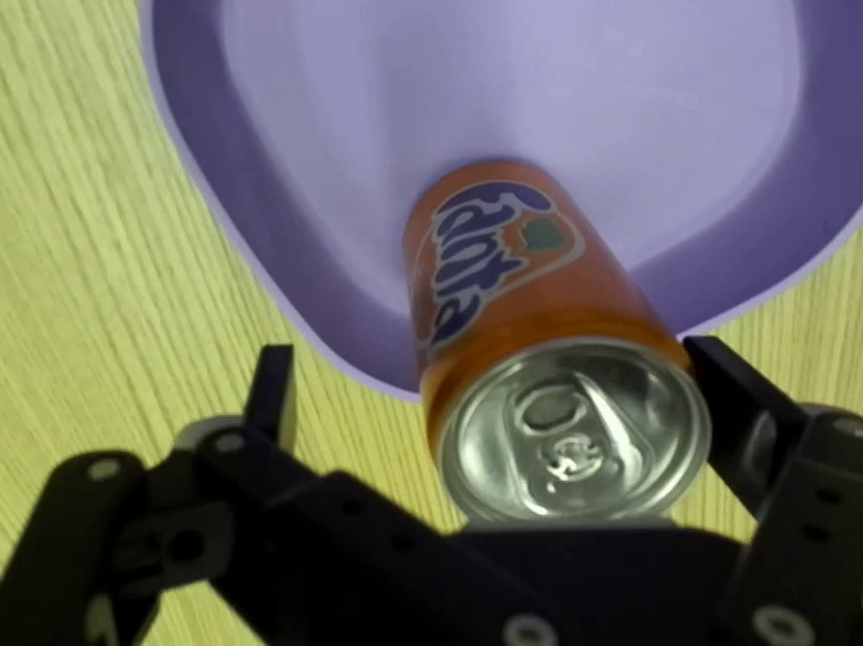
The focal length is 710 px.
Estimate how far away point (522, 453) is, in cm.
14.2
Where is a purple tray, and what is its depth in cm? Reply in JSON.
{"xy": [693, 75], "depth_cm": 20.7}
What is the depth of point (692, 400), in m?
0.136
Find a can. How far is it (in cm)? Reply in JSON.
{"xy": [564, 404], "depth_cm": 13.9}
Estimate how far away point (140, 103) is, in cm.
22.0
